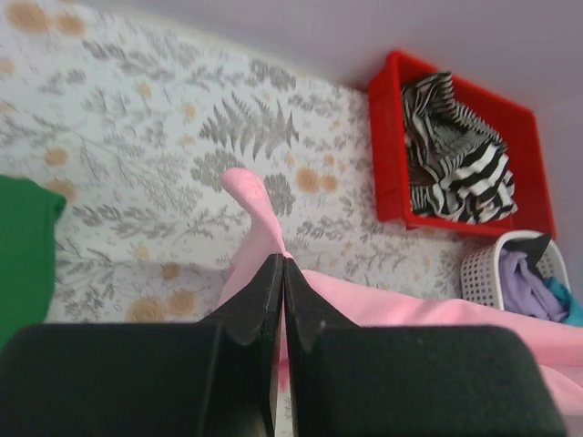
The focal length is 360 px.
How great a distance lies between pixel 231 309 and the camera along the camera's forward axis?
0.09 meters

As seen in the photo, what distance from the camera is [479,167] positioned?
25.01 inches

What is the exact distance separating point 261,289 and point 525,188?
853 mm

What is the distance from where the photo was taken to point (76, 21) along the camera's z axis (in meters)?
0.42

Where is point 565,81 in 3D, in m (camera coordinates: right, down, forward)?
(0.540, -0.270, 0.678)

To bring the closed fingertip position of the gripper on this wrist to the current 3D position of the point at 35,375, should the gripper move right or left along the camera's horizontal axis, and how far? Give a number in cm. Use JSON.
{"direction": "left", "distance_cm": 2.0}

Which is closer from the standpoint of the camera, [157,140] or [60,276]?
[60,276]

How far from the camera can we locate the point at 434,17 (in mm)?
511

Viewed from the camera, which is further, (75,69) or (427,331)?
(75,69)

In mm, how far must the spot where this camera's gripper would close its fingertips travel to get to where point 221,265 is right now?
308

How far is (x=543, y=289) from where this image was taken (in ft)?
1.97

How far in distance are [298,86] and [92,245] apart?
0.38 metres

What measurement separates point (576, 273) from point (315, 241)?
22.09 inches

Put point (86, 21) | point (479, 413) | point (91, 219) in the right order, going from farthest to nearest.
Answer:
point (86, 21), point (91, 219), point (479, 413)

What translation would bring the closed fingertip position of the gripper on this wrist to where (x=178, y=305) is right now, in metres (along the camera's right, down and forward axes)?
(-0.120, 0.078, 0.262)

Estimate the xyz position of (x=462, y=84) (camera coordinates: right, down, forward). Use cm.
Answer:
(32.7, -25.3, 64.9)

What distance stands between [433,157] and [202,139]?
37.2cm

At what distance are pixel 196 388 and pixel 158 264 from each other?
0.40 m

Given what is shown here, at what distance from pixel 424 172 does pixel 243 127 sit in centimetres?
31.3

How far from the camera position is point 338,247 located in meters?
0.54

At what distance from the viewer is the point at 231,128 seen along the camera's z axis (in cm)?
49.0

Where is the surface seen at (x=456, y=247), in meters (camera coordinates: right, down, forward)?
(0.329, 0.048, 0.678)

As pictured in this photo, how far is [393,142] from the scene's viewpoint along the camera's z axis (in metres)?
0.56

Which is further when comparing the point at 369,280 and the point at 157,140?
the point at 369,280

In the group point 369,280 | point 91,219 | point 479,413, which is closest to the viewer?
point 479,413

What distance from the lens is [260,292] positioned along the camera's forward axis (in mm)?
100

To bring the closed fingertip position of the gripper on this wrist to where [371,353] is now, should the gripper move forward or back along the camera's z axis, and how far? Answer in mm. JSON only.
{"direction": "back", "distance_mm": 118}
